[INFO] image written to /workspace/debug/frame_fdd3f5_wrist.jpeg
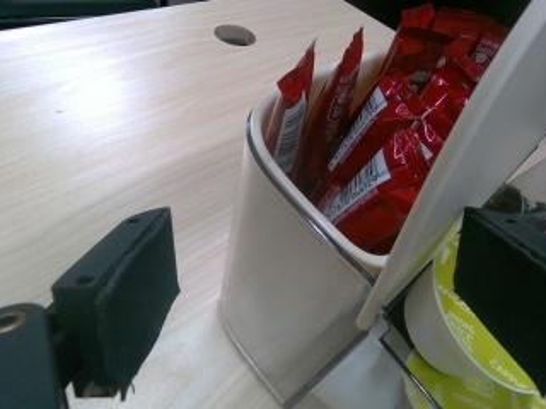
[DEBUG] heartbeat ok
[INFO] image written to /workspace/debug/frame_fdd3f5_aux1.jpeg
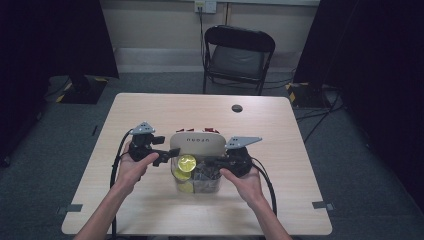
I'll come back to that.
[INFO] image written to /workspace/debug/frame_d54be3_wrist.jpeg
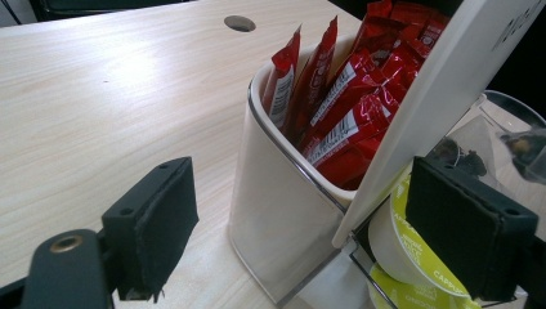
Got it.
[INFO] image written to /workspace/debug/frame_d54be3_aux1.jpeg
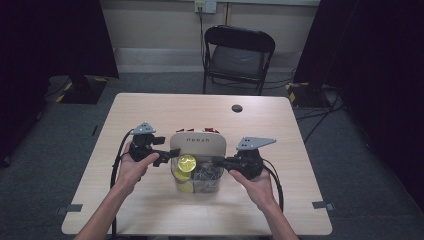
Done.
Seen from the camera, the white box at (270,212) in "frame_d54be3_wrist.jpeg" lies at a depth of 13.7 centimetres.
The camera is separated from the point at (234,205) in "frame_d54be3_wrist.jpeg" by 18.1 centimetres.
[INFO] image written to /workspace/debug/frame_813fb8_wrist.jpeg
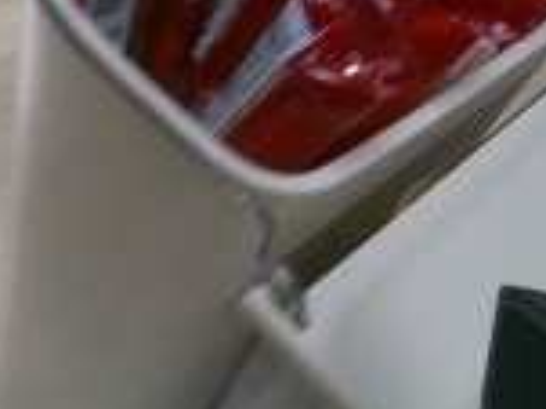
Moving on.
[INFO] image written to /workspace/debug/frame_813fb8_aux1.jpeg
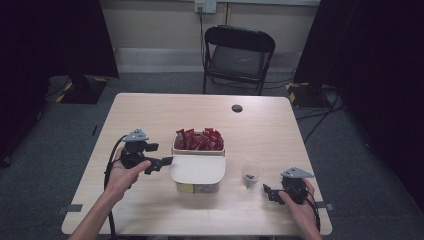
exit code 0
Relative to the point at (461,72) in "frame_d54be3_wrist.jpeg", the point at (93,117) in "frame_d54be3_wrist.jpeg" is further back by 19.7 centimetres.
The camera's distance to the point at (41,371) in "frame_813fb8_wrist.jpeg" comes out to 18.2 centimetres.
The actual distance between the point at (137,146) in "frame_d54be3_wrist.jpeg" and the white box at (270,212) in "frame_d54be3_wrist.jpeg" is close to 17.0 centimetres.
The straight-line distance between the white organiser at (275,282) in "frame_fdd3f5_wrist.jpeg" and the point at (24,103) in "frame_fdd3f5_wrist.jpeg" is 27.6 centimetres.
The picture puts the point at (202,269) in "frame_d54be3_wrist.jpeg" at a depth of 19.9 centimetres.
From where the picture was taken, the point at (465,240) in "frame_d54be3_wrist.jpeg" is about 6.4 centimetres away.
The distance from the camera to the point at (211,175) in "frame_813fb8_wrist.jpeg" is 11.3 centimetres.
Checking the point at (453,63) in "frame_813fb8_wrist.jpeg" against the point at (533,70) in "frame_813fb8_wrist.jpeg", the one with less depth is the point at (453,63) in "frame_813fb8_wrist.jpeg".
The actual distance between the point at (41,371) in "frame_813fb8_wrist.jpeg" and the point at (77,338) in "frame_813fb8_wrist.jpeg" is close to 2.7 centimetres.
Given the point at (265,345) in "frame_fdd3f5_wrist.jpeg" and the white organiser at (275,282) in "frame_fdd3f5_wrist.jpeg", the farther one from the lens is the point at (265,345) in "frame_fdd3f5_wrist.jpeg".
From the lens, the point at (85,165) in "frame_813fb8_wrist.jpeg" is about 13.4 centimetres away.
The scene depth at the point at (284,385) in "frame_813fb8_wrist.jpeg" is 14.2 centimetres.
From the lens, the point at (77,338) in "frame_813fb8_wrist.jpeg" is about 16.2 centimetres away.
